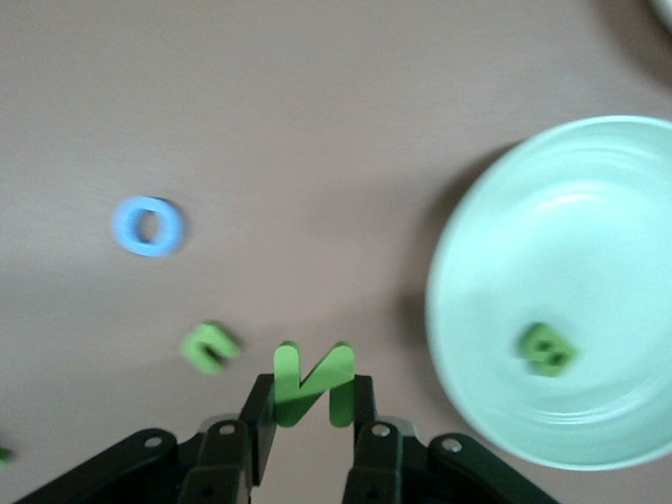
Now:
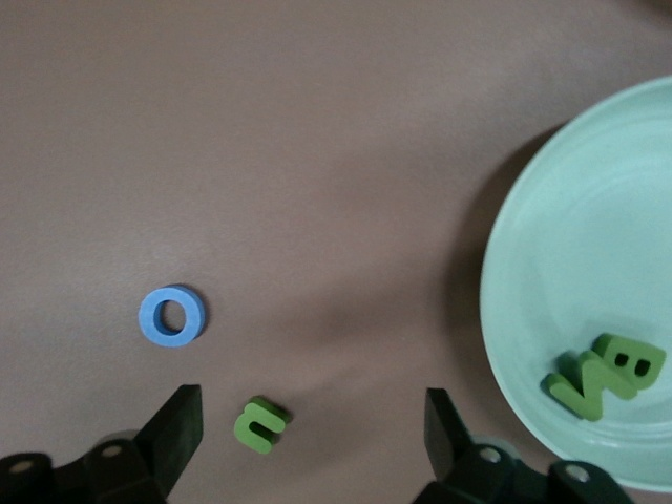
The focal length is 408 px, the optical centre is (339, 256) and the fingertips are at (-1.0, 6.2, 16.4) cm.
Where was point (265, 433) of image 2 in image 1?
[214, 355]
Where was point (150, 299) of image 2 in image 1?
[130, 205]
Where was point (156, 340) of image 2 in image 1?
[128, 246]
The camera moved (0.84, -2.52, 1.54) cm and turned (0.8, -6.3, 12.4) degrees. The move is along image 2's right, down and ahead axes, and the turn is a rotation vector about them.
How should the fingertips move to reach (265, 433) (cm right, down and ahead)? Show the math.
Same point in image 1: (214, 355)
Lens distortion: small
Corrected for the turn = (214, 355) rotated by (-0.8, 6.3, -12.4) degrees = (285, 378)
Parallax in y = 378 - 433 = -55 px
Pixels from centre = 378 - 256 = 122 px
Depth = (focal length × move down - pixels from centre × move ahead) / parallax = (408 × (-2.52) - 122 × 1.54) / (-55) = (-1028.16 - 187.88) / (-55) = -1216.04 / (-55) = 22.1 cm
Right of the camera = (x - centre x) × depth / focal length = (265 - 339) × 22.1 / 408 = -4.0 cm
Down from the camera = (y - centre y) × depth / focal length = (433 - 256) × 22.1 / 408 = 9.6 cm
From the fingertips = (right, down, depth) - fingertips = (-4.0, 9.6, 22.1) - (-1.0, 6.2, 16.4) = (-3.0, 3.4, 5.7) cm
If I closed now, would that point be between the fingertips? no
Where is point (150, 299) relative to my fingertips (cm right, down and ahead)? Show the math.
Same point in image 1: (130, 205)
Lens distortion: small
Corrected for the turn = (130, 205) rotated by (-0.8, 6.3, -12.4) degrees = (179, 252)
Parallax in y = 252 - 299 = -47 px
Pixels from centre = 252 - 256 = -4 px
Depth = (focal length × move down - pixels from centre × move ahead) / parallax = (408 × (-2.52) - (-4) × 1.54) / (-47) = (-1028.16 - (-6.16)) / (-47) = -1022 / (-47) = 21.7 cm
Right of the camera = (x - centre x) × depth / focal length = (150 - 339) × 21.7 / 408 = -10.1 cm
Down from the camera = (y - centre y) × depth / focal length = (299 - 256) × 21.7 / 408 = 2.3 cm
From the fingertips = (right, down, depth) - fingertips = (-10.1, 2.3, 21.7) - (-1.0, 6.2, 16.4) = (-9.1, -3.9, 5.3) cm
If I closed now, would that point be between the fingertips? no
